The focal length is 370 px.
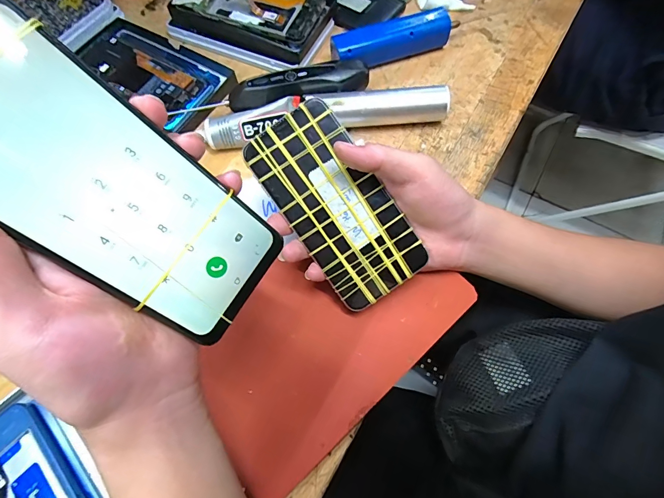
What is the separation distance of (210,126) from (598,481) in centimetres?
42.7

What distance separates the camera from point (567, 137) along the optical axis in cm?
126.2

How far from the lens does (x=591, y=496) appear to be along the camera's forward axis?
256mm

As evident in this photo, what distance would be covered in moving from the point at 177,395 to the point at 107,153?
12.1 centimetres

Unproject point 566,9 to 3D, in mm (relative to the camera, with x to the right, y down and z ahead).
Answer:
(288, -293, 452)

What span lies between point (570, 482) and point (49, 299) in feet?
1.171

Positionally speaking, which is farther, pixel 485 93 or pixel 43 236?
pixel 485 93

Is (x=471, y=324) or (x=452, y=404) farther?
(x=471, y=324)

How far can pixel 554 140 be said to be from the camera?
1.264 meters

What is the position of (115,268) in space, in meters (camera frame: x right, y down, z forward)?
(-0.099, 0.009, 0.168)

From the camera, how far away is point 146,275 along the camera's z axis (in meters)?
0.176

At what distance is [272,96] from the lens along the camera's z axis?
37.2 cm

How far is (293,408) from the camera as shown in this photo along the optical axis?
27.5cm

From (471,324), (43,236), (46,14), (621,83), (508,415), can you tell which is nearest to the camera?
(43,236)

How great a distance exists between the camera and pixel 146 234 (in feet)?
0.573

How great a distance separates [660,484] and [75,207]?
14.00 inches

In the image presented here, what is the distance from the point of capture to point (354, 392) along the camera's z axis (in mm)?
278

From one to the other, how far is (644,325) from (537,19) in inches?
14.67

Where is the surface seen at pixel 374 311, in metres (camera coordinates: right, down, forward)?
(0.035, 0.052, 0.302)

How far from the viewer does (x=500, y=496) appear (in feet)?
0.885

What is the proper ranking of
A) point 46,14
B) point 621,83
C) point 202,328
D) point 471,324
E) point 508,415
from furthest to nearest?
point 621,83 → point 46,14 → point 471,324 → point 508,415 → point 202,328

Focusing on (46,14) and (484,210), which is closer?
(484,210)

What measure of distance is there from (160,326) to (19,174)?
88mm
